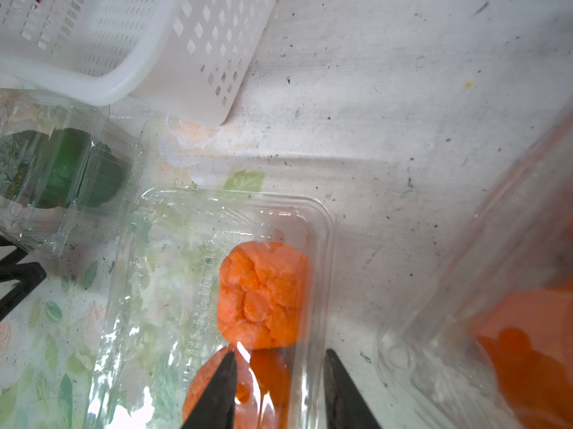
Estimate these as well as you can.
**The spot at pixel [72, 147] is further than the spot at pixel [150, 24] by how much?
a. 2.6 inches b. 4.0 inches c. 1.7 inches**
b. 4.0 inches

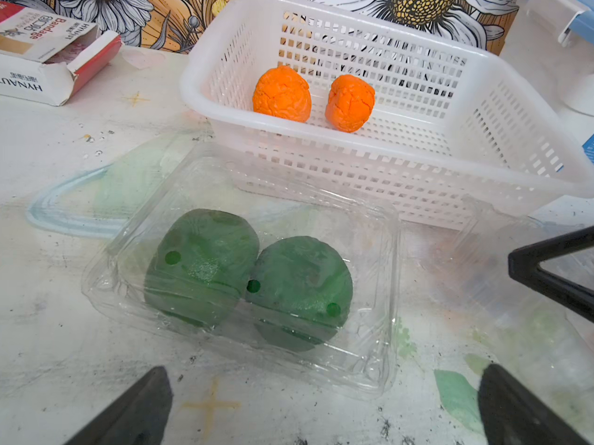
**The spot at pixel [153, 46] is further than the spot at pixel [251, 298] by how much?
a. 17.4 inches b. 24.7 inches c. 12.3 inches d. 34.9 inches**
c. 12.3 inches

